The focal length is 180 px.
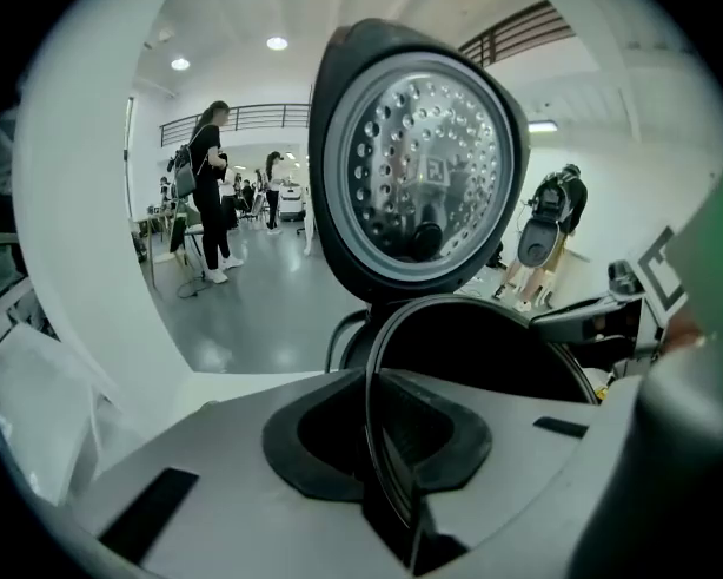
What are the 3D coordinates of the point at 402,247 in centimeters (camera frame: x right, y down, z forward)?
(4.3, -4.5, 18.3)

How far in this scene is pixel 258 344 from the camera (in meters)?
1.04

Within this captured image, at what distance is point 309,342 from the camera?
1.12 meters

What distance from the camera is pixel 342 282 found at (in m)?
0.16

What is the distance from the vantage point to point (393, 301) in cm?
20.5

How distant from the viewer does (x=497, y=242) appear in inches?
8.19

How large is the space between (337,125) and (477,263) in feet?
0.76

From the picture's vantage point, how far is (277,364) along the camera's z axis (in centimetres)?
94.3

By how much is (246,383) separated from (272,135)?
6.01 meters

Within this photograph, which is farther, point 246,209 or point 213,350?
point 246,209

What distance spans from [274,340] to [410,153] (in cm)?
123.4

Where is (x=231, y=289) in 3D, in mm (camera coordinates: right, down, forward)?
(-1233, 7, 1476)

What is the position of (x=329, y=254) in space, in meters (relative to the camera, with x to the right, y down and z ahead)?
(-0.027, -0.029, 0.145)

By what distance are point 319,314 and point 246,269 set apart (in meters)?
1.16

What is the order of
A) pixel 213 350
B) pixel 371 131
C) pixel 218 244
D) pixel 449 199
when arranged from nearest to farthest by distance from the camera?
pixel 371 131, pixel 449 199, pixel 213 350, pixel 218 244

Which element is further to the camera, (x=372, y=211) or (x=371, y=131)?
(x=372, y=211)

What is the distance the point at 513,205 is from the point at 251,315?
1.53 meters

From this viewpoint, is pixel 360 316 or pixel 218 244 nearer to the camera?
pixel 360 316

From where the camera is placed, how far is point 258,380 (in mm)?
298

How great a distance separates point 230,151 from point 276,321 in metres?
5.51

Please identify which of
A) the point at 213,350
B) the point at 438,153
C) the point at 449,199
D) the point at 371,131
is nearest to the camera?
the point at 371,131

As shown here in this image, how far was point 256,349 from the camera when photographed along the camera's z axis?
3.290ft

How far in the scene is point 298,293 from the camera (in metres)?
1.57
